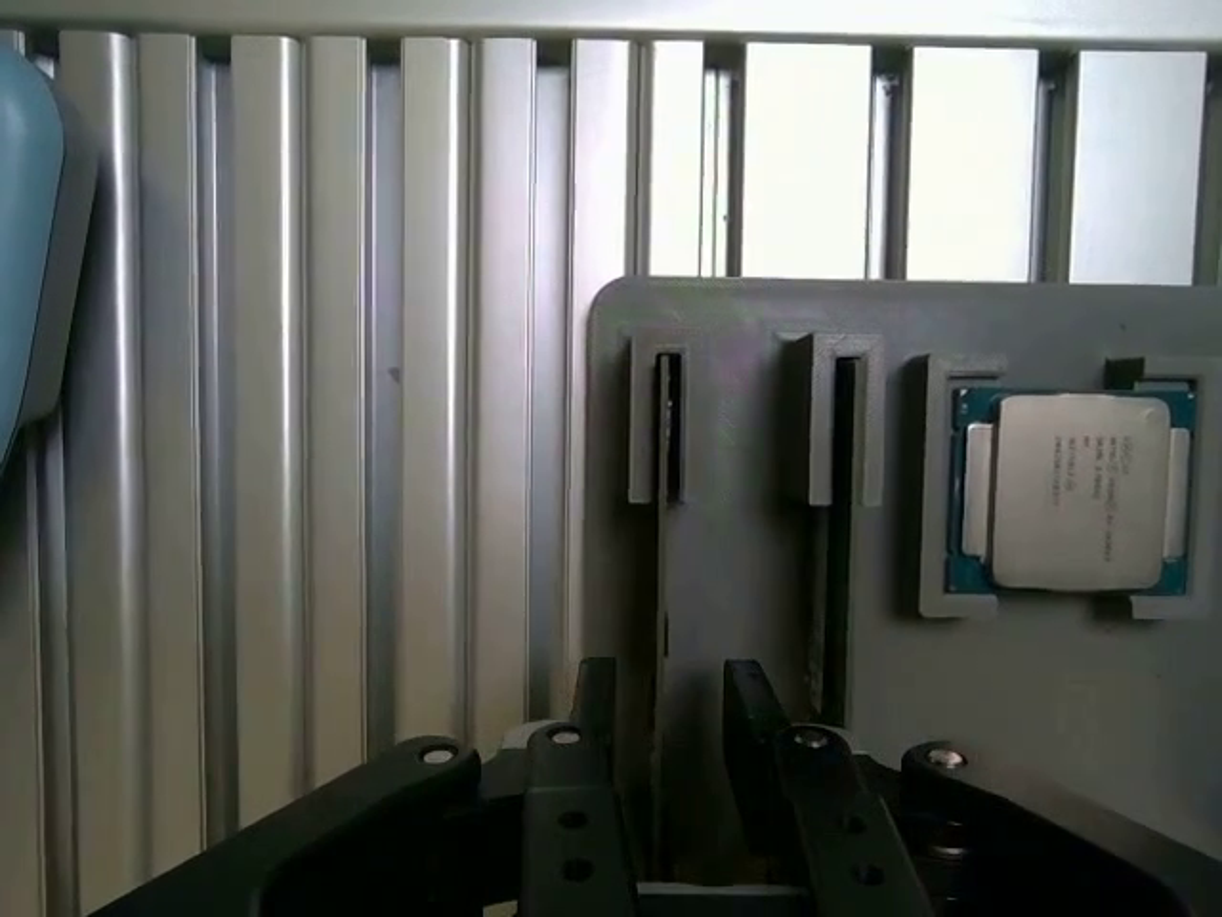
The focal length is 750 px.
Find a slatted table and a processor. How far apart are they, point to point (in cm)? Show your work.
Slatted table: at (285, 480), depth ≈ 18.3 cm
Processor: at (1062, 491), depth ≈ 16.0 cm
Difference in the image plane ≈ 17.7 cm
Depth difference = 18.3 − 16.0 = 2.3 cm
Total distance = √(difference in the image plane² + depth difference²) = √(17.7² + 2.3²) = 17.8 cm
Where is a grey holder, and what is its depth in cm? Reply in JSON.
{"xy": [747, 556], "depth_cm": 17.6}
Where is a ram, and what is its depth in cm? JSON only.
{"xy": [663, 556], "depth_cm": 15.0}
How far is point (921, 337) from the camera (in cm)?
17.3
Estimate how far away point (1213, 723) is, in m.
0.177
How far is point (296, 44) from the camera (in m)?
0.180
